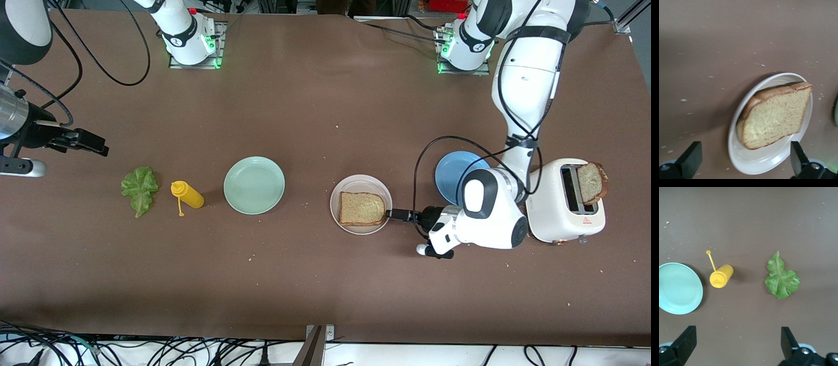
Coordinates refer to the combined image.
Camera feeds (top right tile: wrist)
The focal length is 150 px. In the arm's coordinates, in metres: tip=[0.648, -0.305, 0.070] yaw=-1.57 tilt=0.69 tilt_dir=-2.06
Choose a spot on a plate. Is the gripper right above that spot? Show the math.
Plate: at (759, 161)
Where the gripper would land: (718, 114)
Error right in the image ~ 0.061 m
Error up in the image ~ -0.124 m
Image right, in the arm's axes = (cos(yaw), sin(yaw)) = (cos(-1.57), sin(-1.57)) = (0.001, -1.000)
Image up, in the arm's axes = (-sin(yaw), cos(yaw)) = (1.000, 0.001)
Move = error right * image right + error up * image up = 0.061 * (0.001, -1.000) + (-0.124) * (1.000, 0.001) = (-0.124, -0.061) m
New position = tip + move = (0.648, -0.305) + (-0.124, -0.061) = (0.524, -0.366) m
Length of the move = sqrt((-0.124)**2 + (-0.061)**2) = 0.138 m
Lined up (within 0.02 m)? 0.138 >= 0.02, so no
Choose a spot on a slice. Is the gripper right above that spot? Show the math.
Slice: at (776, 115)
Where the gripper would land: (718, 114)
Error right in the image ~ 0.089 m
Error up in the image ~ -0.022 m
Image right, in the arm's axes = (cos(yaw), sin(yaw)) = (cos(-1.57), sin(-1.57)) = (0.001, -1.000)
Image up, in the arm's axes = (-sin(yaw), cos(yaw)) = (1.000, 0.001)
Move = error right * image right + error up * image up = 0.089 * (0.001, -1.000) + (-0.022) * (1.000, 0.001) = (-0.022, -0.089) m
New position = tip + move = (0.648, -0.305) + (-0.022, -0.089) = (0.626, -0.394) m
Length of the move = sqrt((-0.022)**2 + (-0.089)**2) = 0.092 m
Lined up (within 0.02 m)? 0.092 >= 0.02, so no
